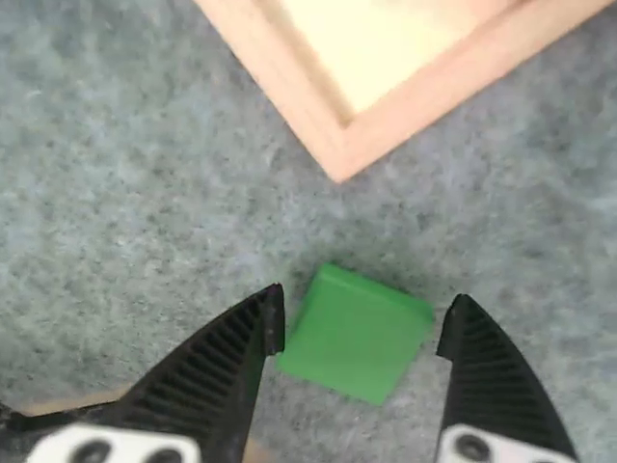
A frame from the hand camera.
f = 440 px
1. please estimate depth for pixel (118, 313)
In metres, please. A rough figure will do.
0.14 metres
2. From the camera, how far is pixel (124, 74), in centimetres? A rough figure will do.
10 centimetres
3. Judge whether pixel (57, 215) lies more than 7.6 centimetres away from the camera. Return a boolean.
true
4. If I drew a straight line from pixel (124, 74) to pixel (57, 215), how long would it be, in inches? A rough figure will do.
2 inches
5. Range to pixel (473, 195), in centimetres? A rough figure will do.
12 centimetres
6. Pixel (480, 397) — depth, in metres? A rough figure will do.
0.09 metres
